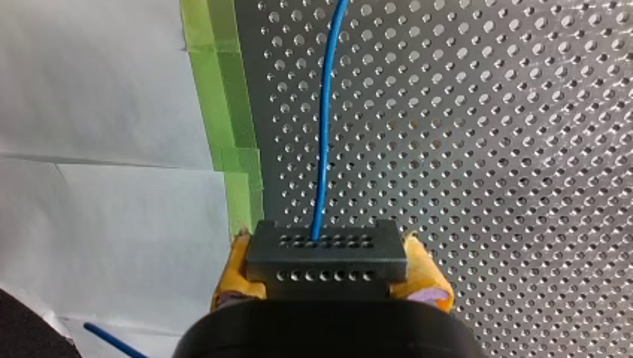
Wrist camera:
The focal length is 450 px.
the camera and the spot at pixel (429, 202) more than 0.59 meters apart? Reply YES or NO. NO
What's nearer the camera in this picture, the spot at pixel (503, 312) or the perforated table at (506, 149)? the perforated table at (506, 149)
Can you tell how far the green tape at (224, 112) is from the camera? ~0.438 meters
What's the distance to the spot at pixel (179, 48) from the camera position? ~0.418 meters
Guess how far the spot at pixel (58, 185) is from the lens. ~0.515 meters
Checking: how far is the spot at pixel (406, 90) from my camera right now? ~0.402 meters
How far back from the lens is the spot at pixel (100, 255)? ~0.560 meters
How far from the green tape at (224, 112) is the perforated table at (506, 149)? ~0.267 meters
